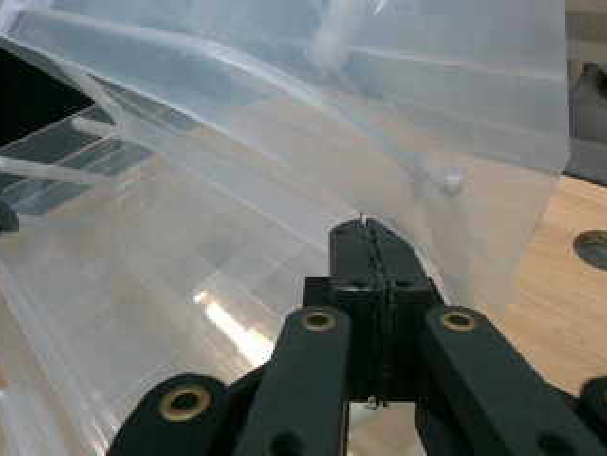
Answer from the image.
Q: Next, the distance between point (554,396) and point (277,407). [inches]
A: The vector from point (554,396) to point (277,407) has a length of 1.5 in.
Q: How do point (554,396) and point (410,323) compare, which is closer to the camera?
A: Between point (554,396) and point (410,323), the one closer to the camera is point (554,396).
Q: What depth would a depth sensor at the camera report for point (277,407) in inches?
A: The distance from the camera to point (277,407) is 2.1 in.
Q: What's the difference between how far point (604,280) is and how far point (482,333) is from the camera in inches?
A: How much farther point (604,280) is than point (482,333) from the camera: 9.7 in.
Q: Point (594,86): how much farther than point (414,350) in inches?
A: The camera's distance to point (594,86) is greater than its distance to point (414,350) by 59.9 in.
